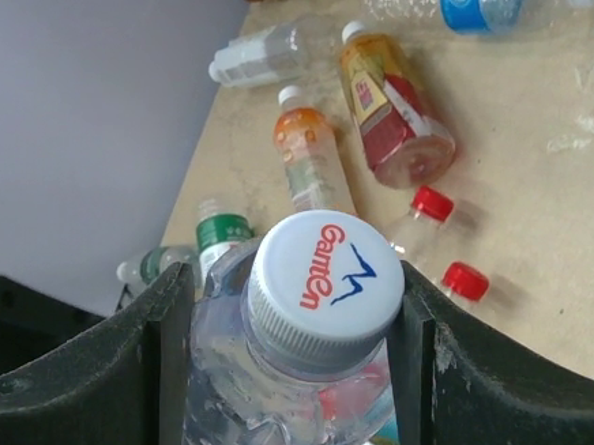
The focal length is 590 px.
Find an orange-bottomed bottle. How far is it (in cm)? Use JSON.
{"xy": [305, 136], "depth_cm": 58.9}
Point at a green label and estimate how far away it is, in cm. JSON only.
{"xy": [225, 227], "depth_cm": 67.5}
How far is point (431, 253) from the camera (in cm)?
49.0
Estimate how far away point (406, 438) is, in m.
0.11
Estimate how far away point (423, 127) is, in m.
0.48
